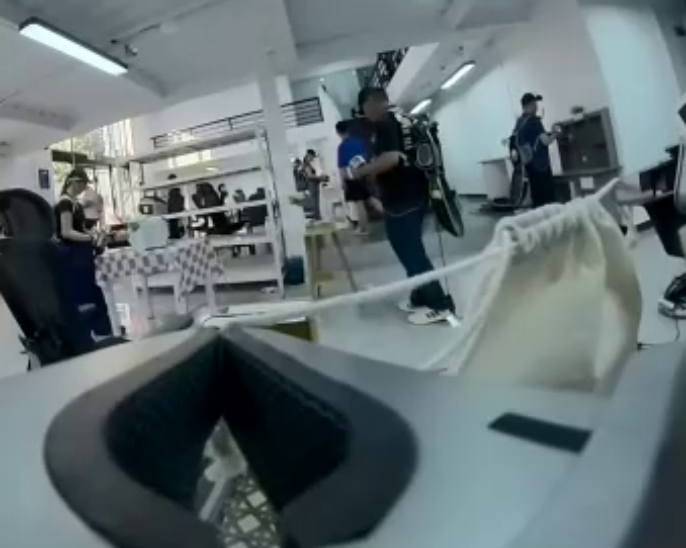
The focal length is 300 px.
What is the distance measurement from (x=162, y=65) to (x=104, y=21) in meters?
1.166

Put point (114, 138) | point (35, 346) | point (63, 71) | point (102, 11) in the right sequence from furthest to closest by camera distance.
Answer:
point (114, 138) → point (63, 71) → point (102, 11) → point (35, 346)

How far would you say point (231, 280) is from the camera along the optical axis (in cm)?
344.9

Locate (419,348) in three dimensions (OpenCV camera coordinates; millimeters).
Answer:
(505, 488, 2171)

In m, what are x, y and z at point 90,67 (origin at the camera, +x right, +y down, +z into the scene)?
(-2.648, -2.191, 2.006)

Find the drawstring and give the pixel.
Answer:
(361, 298)

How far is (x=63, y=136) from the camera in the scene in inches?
113.20

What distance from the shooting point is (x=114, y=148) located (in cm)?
356.2

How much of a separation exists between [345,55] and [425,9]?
1169 millimetres

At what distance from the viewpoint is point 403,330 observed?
243.2 centimetres

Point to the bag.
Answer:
(565, 302)

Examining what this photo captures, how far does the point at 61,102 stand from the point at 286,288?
3995mm

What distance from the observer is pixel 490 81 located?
4686 millimetres

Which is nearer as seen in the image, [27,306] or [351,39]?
[27,306]

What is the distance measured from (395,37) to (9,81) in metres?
4.888

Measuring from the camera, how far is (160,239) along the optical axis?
2.170 meters

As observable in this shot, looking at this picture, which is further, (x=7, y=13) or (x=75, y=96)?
(x=75, y=96)

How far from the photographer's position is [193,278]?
2290mm

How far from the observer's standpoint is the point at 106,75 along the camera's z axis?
2300 millimetres
